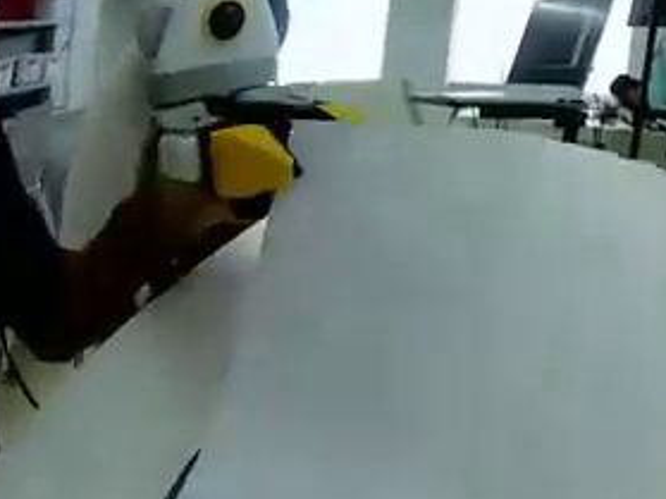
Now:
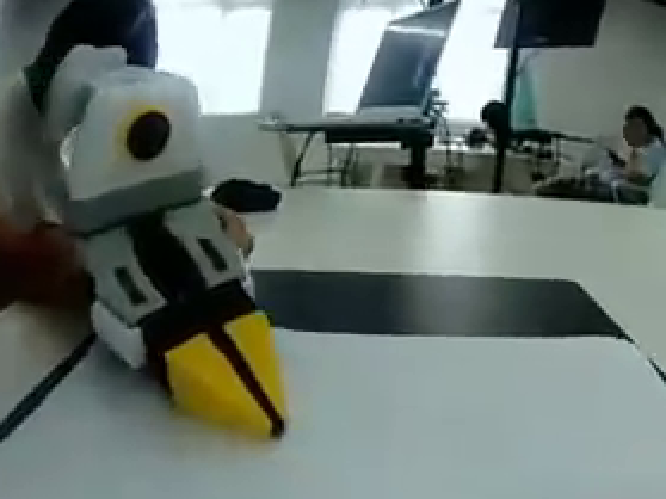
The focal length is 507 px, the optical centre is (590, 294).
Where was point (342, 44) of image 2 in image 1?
[464, 15]
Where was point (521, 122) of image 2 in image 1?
[659, 103]
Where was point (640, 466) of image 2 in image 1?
out of view
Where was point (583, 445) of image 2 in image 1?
out of view
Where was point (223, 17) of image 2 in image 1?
out of view
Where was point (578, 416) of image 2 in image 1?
out of view
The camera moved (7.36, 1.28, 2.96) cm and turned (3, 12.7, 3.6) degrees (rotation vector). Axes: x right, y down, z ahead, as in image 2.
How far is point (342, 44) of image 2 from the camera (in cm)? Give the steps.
Same point in image 1: (464, 15)
Lens distortion: too large to triangulate
Estimated depth ≈ 372.8 cm
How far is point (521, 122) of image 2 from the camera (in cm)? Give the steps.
Same point in image 1: (659, 103)
Lens distortion: too large to triangulate
Estimated depth ≈ 191.8 cm
